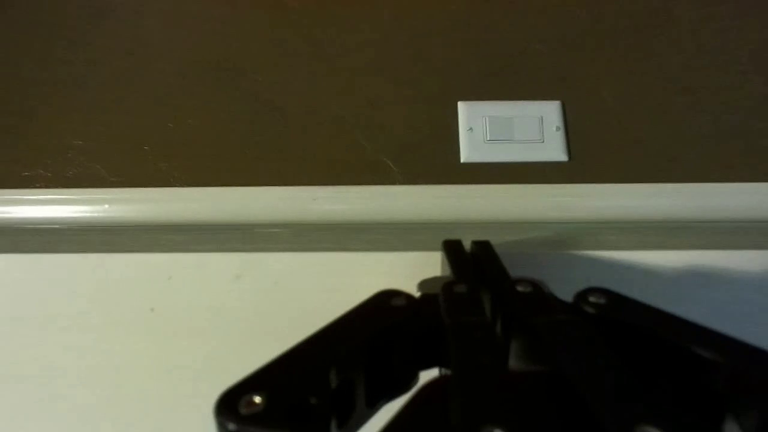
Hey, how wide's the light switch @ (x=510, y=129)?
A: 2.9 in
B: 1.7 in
A
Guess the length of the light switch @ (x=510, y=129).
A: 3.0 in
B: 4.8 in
B
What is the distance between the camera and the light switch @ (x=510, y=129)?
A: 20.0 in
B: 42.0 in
A
